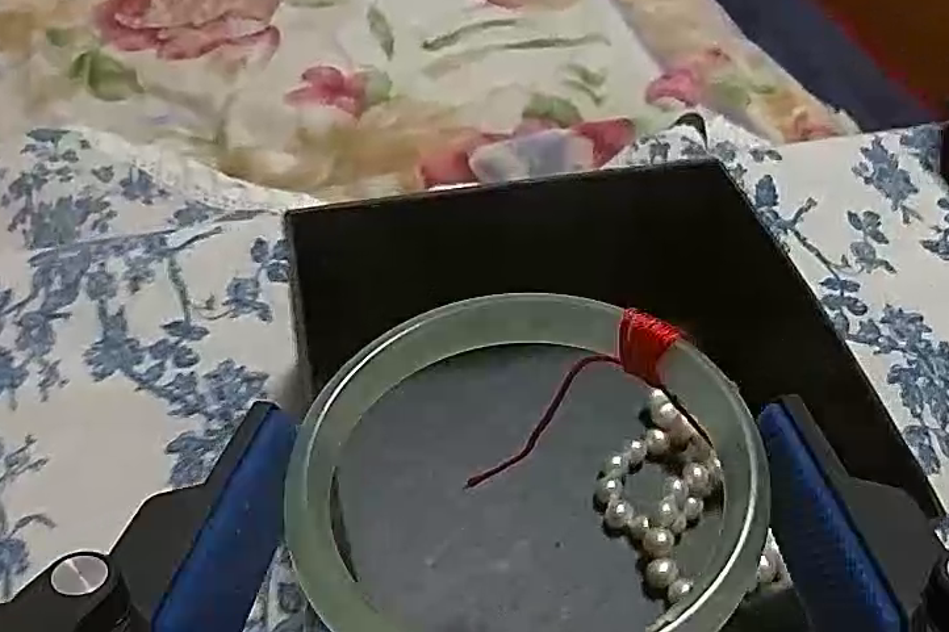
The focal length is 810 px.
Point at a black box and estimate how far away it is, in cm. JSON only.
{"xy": [531, 231], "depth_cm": 22.9}
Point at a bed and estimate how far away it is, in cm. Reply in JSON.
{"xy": [377, 16], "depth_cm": 97.6}
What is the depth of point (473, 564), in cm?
10.5
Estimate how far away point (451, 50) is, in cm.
92.6
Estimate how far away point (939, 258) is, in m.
0.301
